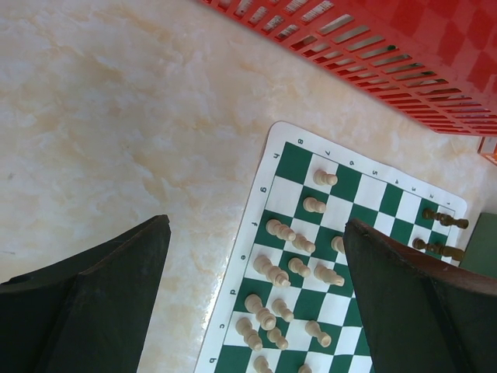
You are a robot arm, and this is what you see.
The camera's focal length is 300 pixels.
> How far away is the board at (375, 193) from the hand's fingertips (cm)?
27.0 centimetres
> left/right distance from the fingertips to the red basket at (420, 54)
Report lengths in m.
right by 0.122 metres
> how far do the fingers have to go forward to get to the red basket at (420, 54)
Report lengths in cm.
13.8 centimetres
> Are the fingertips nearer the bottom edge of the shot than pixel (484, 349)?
no
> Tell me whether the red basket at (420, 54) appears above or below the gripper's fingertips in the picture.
above
